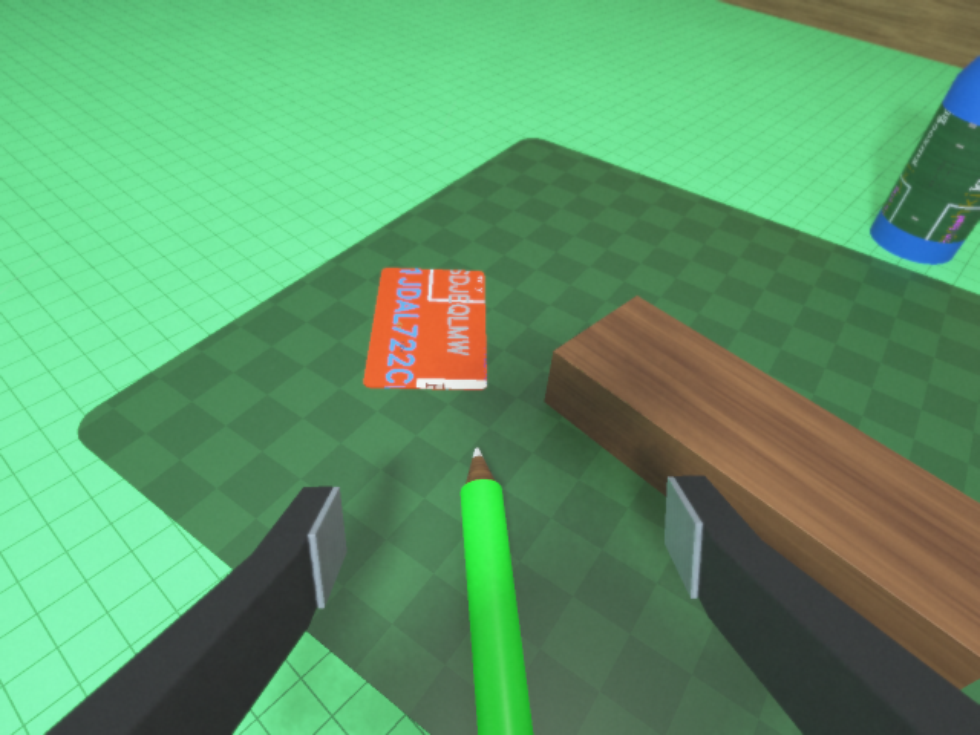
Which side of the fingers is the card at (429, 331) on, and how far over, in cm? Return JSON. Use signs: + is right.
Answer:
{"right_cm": -3}
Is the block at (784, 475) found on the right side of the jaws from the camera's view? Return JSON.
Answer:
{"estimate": true}
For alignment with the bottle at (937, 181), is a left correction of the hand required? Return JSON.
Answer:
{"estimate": false}
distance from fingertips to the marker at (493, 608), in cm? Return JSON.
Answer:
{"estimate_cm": 5}
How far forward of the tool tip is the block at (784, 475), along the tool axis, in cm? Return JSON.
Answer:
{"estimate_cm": 6}
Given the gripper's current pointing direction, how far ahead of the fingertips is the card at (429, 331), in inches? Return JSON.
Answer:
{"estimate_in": 6}
